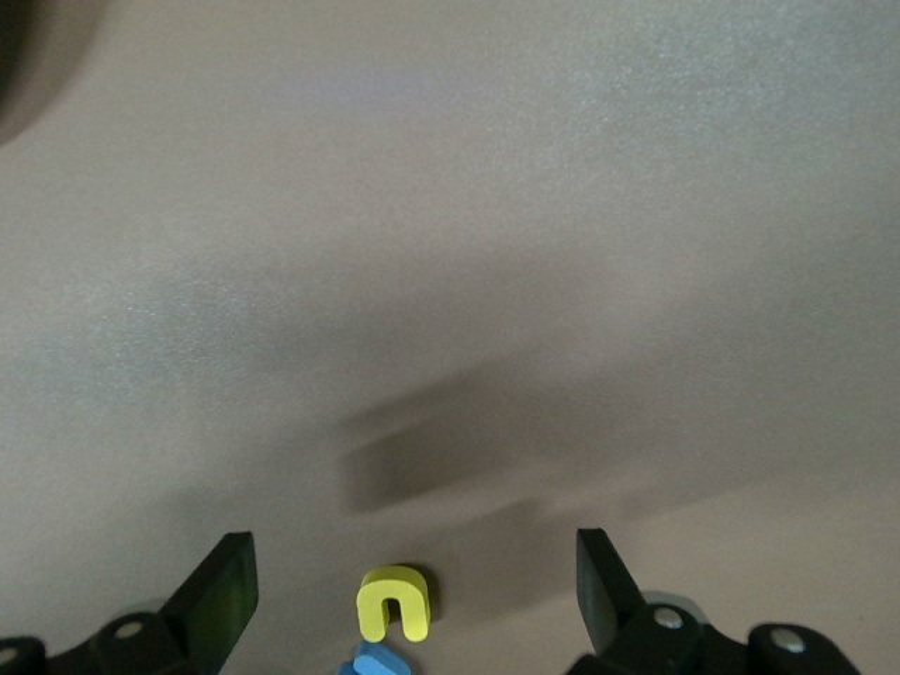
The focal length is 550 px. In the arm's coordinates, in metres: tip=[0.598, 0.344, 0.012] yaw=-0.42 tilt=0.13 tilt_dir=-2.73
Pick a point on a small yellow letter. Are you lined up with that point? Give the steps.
Small yellow letter: at (371, 608)
Where the gripper would land: (423, 513)
Error right in the picture: about -0.017 m
Error up in the picture: about -0.033 m
Picture right, in the arm's axes = (cos(yaw), sin(yaw)) = (cos(-0.42), sin(-0.42)) = (0.913, -0.408)
Picture up, in the arm's axes = (-sin(yaw), cos(yaw)) = (0.408, 0.913)
Move = error right * picture right + error up * picture up = -0.017 * (0.913, -0.408) + (-0.033) * (0.408, 0.913) = (-0.029, -0.023) m
Goal = tip + move = (0.598, 0.344) + (-0.029, -0.023) = (0.569, 0.321) m
Length of the move = sqrt((-0.029)^2 + (-0.023)^2) = 0.037 m
Lined up (within 0.02 m)? 0.037 >= 0.02, so no
